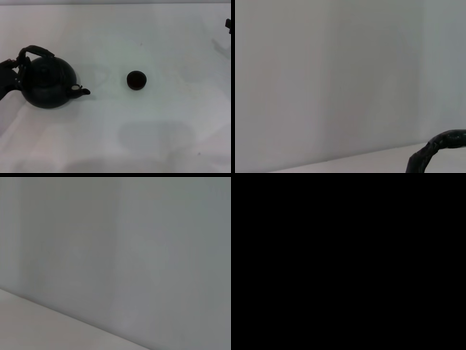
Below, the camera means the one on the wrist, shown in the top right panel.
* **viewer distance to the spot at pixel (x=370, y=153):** 53 centimeters
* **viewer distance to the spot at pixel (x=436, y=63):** 61 centimeters
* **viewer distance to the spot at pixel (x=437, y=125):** 64 centimeters
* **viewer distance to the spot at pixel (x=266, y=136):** 43 centimeters
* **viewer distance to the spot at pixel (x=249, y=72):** 40 centimeters
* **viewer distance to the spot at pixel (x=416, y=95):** 59 centimeters
